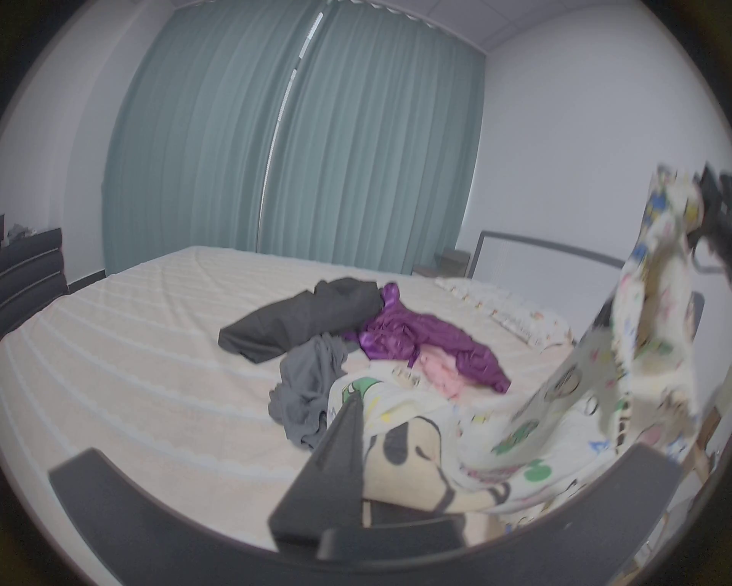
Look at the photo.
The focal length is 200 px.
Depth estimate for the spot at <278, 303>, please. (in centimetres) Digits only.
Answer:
34.5
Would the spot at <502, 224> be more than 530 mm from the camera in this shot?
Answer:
Yes
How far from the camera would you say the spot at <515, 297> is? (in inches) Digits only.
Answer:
36.6
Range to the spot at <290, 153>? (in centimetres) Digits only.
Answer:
115.1
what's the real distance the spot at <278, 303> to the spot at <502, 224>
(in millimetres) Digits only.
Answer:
1532
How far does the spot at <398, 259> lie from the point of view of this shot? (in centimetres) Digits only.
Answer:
163.9
